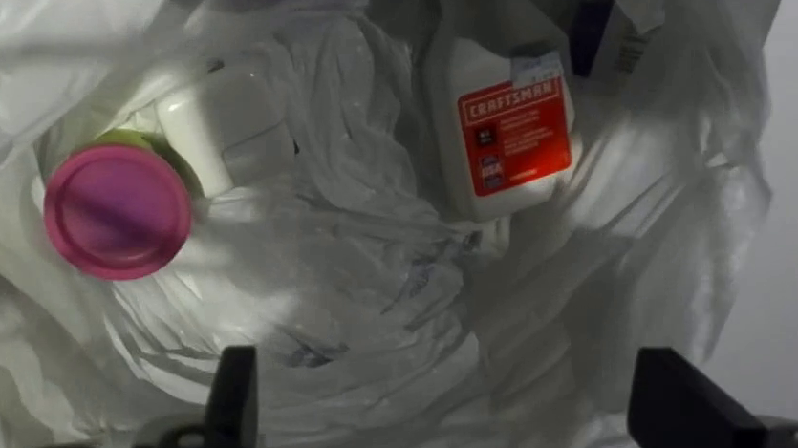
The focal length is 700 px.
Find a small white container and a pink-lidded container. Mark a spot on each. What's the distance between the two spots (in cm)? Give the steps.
Small white container: pixel (231, 127), depth ≈ 27.1 cm
Pink-lidded container: pixel (118, 210), depth ≈ 25.0 cm
Gap across the image ≈ 5.1 cm
Depth gap = 27.1 - 25.0 = 2.1 cm
Total distance = √(gap across the image² + depth gap²) = √(5.1² + 2.1²) = 5.5 cm
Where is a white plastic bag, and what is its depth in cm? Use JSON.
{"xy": [7, 52], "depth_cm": 21.3}
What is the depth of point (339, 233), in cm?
32.2
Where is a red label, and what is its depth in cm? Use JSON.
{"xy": [512, 138], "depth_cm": 29.0}
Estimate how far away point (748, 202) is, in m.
0.259
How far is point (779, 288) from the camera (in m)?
0.406
